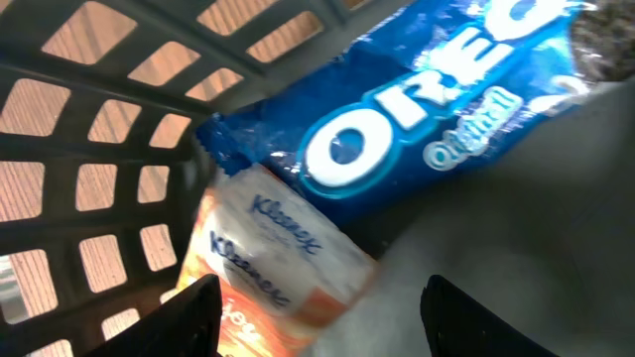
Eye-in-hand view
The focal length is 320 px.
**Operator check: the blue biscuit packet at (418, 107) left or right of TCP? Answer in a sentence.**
Aligning the TCP with the blue biscuit packet at (418, 107) requires a shift to the right.

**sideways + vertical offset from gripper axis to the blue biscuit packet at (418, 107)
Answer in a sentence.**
Aligning the claw with the blue biscuit packet at (418, 107) in gripper coordinates takes 0.031 meters to the right and 0.048 meters up.

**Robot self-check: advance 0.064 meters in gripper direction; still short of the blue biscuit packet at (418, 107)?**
nope

